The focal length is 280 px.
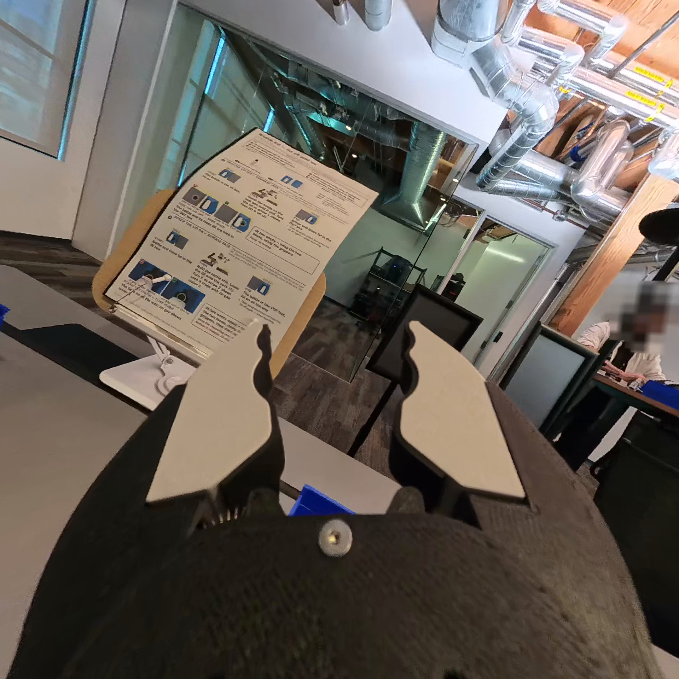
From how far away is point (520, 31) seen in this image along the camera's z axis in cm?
180.3

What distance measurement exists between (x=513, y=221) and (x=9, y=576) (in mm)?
4380

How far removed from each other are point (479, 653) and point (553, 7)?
119.49 inches

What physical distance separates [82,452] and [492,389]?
489 mm

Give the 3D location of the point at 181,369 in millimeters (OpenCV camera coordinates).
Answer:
(-337, 65, 608)

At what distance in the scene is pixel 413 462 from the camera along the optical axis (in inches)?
2.75

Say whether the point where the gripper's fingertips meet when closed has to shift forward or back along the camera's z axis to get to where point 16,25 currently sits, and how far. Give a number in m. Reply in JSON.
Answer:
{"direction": "forward", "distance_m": 1.841}

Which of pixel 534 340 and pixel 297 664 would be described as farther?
pixel 534 340

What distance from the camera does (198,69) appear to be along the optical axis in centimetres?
336.5

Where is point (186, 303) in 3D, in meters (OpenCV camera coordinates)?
(-0.244, -0.057, 0.455)

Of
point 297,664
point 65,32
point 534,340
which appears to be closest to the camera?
point 297,664

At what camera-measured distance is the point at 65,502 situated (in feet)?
1.02

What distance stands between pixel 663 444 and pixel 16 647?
3.09 meters

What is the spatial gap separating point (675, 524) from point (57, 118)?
4.43 metres

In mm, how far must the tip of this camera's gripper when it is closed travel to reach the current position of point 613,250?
3180

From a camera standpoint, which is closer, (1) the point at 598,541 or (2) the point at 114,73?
(1) the point at 598,541

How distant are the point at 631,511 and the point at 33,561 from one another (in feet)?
4.29

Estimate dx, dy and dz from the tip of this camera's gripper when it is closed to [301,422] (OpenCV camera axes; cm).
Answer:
(-26.1, 57.2, 180.5)

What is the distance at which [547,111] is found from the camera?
2049mm

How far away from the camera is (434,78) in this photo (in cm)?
226.7

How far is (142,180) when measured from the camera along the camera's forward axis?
299.5 centimetres

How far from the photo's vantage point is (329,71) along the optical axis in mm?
2402

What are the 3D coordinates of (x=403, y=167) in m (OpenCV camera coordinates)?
(1.076, -2.894, 4.801)

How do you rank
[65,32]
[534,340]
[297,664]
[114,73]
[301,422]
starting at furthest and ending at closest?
[114,73] > [65,32] > [301,422] > [534,340] > [297,664]

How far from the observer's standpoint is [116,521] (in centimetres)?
5.6

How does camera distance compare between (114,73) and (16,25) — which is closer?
(16,25)

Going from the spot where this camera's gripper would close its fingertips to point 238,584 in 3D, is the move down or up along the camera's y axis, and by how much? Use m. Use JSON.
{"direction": "down", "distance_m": 0.045}
